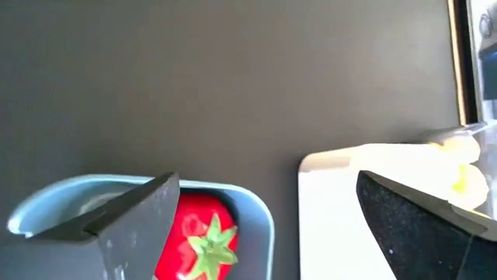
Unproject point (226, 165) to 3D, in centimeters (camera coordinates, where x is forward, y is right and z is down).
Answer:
(24.9, -2.2, 2.6)

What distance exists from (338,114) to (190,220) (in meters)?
0.221

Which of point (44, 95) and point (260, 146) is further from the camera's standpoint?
point (260, 146)

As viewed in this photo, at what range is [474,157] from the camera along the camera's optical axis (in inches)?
14.41

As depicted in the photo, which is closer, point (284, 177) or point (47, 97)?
point (47, 97)

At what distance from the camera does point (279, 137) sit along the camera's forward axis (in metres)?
0.277

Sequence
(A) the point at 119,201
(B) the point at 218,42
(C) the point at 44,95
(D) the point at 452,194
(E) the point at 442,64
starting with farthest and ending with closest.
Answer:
1. (E) the point at 442,64
2. (D) the point at 452,194
3. (B) the point at 218,42
4. (C) the point at 44,95
5. (A) the point at 119,201

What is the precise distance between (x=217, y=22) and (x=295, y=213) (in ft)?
0.718

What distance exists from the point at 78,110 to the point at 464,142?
1.476ft

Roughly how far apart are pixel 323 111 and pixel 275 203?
0.125 metres

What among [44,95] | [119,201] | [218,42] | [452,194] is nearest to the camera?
[119,201]

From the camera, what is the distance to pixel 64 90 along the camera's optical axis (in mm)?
196

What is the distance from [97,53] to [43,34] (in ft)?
0.125

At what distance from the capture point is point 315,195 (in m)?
0.254

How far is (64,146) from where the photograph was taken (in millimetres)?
195

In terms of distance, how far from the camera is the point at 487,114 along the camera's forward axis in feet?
1.493

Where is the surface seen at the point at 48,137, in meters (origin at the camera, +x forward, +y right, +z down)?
(0.191, -0.153, -0.001)

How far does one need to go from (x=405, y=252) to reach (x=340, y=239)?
0.599ft

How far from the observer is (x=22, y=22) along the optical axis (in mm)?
188

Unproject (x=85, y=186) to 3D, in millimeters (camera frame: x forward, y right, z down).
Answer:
(148, -97, 28)

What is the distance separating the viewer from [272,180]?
270mm

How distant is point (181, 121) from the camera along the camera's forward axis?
0.233 meters

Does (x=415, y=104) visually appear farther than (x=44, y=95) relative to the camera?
Yes
